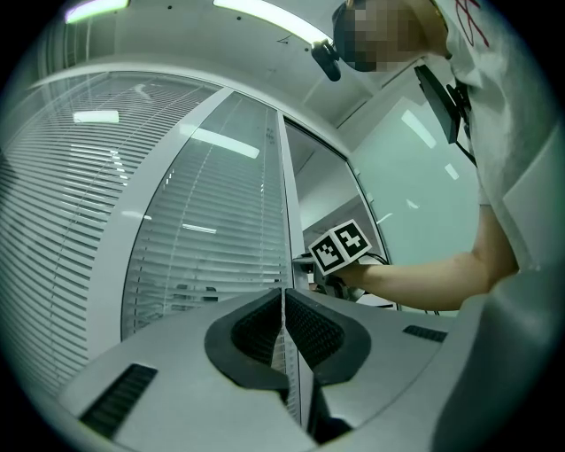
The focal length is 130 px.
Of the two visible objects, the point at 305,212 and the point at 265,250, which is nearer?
the point at 265,250

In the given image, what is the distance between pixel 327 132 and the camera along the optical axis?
1.300m

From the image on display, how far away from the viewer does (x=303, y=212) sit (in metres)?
2.586

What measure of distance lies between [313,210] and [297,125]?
61.63 inches

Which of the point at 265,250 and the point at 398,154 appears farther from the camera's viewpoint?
the point at 398,154

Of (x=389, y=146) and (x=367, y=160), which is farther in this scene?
(x=367, y=160)

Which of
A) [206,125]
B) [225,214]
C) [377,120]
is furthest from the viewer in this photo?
[377,120]

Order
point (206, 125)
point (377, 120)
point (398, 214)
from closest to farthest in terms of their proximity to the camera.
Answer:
point (206, 125), point (398, 214), point (377, 120)

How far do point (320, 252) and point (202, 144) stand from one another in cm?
50.1

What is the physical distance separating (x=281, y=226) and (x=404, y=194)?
38.06 inches

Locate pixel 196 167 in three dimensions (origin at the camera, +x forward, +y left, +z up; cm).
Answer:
(34.3, 25.9, 17.8)

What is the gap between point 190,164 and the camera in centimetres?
33.6

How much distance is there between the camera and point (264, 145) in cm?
56.1

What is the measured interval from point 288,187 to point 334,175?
6.278 ft

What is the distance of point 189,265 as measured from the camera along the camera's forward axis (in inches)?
9.83

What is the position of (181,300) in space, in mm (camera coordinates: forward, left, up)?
(215, 205, -151)

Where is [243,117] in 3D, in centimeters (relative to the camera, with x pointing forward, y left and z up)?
(58.9, 20.7, 58.5)

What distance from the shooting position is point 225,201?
1.172 ft

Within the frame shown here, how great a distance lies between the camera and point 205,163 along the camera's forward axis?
0.366 m

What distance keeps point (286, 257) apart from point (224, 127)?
59.4 centimetres

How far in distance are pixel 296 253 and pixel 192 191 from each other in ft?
1.111

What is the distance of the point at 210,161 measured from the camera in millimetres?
378

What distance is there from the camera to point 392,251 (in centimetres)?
78.1
